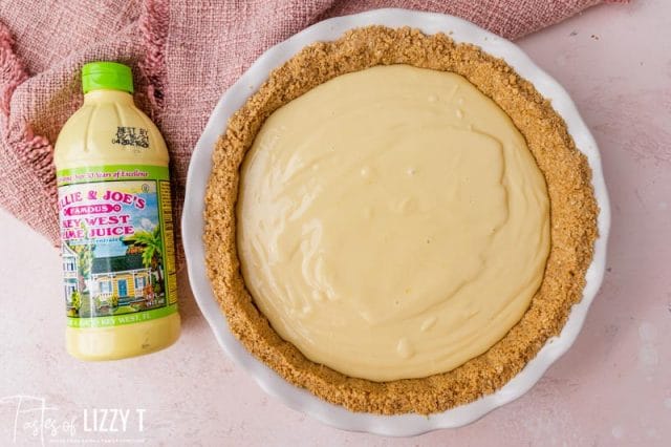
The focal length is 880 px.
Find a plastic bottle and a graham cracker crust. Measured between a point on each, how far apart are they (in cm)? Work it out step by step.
Plastic bottle: at (115, 224), depth ≈ 55.7 cm
Graham cracker crust: at (543, 149), depth ≈ 57.2 cm
Difference across the image ≈ 27.8 cm
Depth difference = 57.2 − 55.7 = 1.5 cm
Distance = √(difference across the image² + depth difference²) = √(27.8² + 1.5²) = 27.8 cm
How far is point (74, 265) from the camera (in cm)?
56.3
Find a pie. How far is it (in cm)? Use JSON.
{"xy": [396, 221], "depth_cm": 57.3}
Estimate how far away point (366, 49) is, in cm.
56.7
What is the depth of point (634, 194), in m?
0.625
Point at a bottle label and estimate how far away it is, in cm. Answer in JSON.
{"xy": [117, 245], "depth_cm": 55.8}
